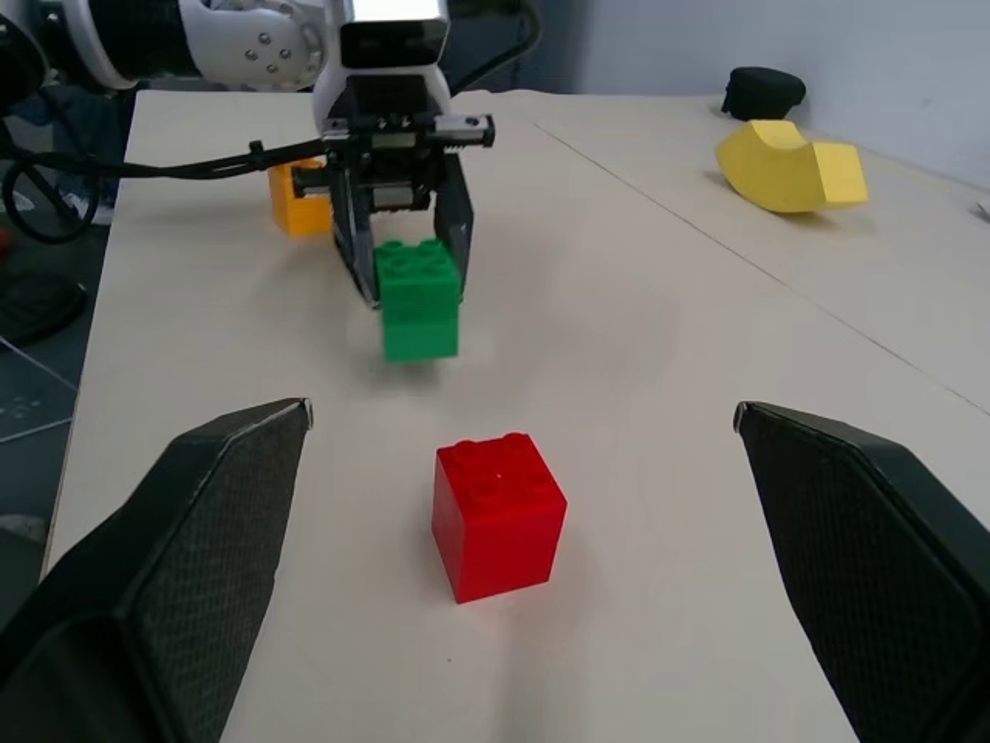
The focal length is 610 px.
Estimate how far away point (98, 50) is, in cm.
30.6
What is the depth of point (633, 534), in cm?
20.9
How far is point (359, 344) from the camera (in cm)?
28.3
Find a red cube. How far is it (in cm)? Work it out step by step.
Position in the image: (500, 506)
Opposite edges: (481, 443), (517, 589)
Apparent size = sqrt((517 - 481)^2 + (589 - 443)^2) = 150 px
True size ≈ 4.6 cm
Distance from the camera = focal length * true size / apparent size = 610 * 4.6 / 150 = 18.7 cm
